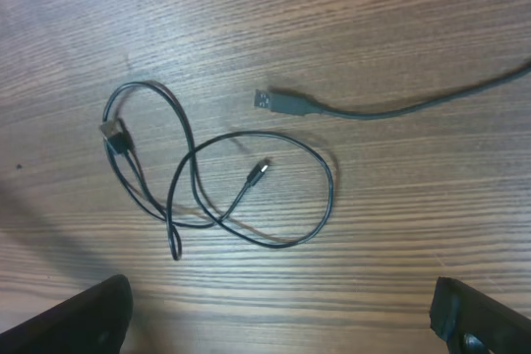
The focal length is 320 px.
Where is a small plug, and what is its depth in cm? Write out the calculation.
Location: (258, 171)
Endpoints: (248, 185), (267, 159)
Size in pixels = sqrt((267 - 248)**2 + (185 - 159)**2) = 32 px
Real size ~ 2.7 cm
Distance from the camera = focal length * real size / size in pixels = 320 * 2.7 / 32 = 27.0 cm
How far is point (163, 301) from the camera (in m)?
0.36
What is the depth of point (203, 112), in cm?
25.1
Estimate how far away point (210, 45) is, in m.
0.23
